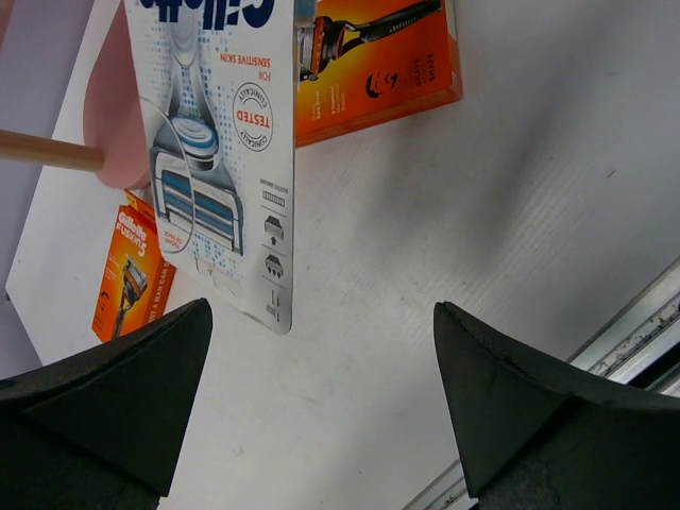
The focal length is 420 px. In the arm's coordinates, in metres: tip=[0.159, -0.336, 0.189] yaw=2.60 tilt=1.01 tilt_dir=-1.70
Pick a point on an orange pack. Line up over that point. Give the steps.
Orange pack: at (138, 276)
Going straight down, the gripper lands at: (467, 286)
Offset right in the picture ≈ -0.369 m
Offset up in the picture ≈ -0.004 m
Picture right, in the arm's axes = (cos(yaw), sin(yaw)) = (cos(2.60), sin(2.60)) = (-0.857, 0.516)
Picture up, in the arm's axes = (-sin(yaw), cos(yaw)) = (-0.516, -0.857)
Move = offset right · picture right + offset up · picture up = -0.369 · (-0.857, 0.516) + (-0.004) · (-0.516, -0.857) = (0.318, -0.187) m
New position = tip + move = (0.159, -0.336) + (0.318, -0.187) = (0.477, -0.523) m
Length of the move = √(0.318² + (-0.187)²) = 0.369 m
Lined up already (within 0.02 m)? 0.369 ≥ 0.02, so no
